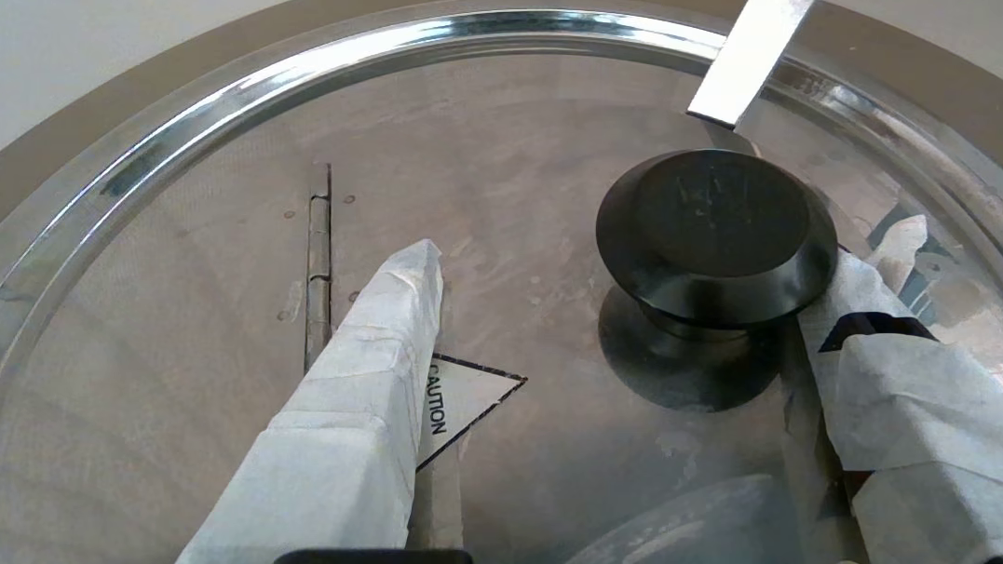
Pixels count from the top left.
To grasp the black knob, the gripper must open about 4.0 centimeters.
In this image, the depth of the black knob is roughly 9.8 centimeters.
